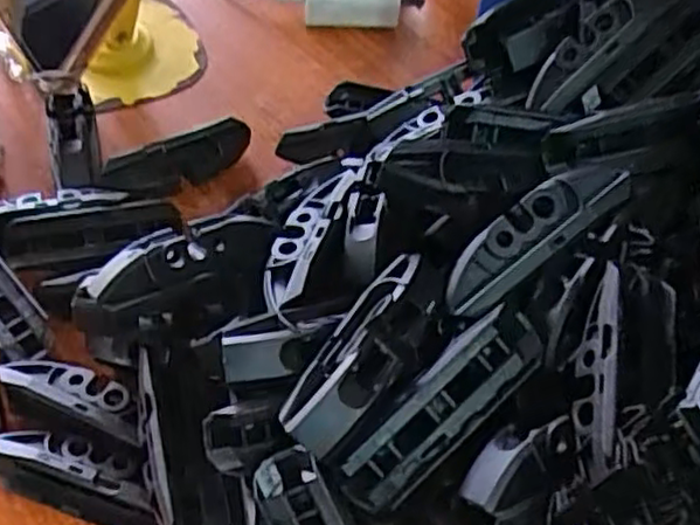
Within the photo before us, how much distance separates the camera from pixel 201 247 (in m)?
0.276

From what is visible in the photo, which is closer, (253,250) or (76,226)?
(253,250)

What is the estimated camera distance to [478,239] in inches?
9.88

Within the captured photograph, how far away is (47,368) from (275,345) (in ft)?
0.353

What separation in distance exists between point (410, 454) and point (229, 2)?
31.8 cm

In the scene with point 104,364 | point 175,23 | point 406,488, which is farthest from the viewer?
point 175,23

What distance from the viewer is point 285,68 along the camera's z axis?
431 millimetres

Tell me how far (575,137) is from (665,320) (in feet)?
0.238

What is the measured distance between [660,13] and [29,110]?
297 millimetres

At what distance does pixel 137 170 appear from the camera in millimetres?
355

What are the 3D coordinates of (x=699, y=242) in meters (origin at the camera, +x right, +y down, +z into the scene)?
(0.103, -0.006, 0.238)

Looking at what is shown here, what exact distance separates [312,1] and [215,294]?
228 millimetres

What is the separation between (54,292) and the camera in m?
0.312

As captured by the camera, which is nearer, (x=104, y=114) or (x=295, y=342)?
(x=295, y=342)

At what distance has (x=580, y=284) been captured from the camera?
243 millimetres

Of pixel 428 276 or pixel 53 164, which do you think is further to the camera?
pixel 53 164

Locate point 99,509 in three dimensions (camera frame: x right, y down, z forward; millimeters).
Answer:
(-85, 84, 271)

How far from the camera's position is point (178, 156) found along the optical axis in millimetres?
361

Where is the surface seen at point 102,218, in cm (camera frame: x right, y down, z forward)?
(-10.4, -1.9, 32.9)

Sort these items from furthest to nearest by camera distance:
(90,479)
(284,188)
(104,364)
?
(284,188) > (104,364) > (90,479)

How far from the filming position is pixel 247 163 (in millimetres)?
381

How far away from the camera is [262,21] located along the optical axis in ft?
1.481

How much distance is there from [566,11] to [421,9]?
165 millimetres
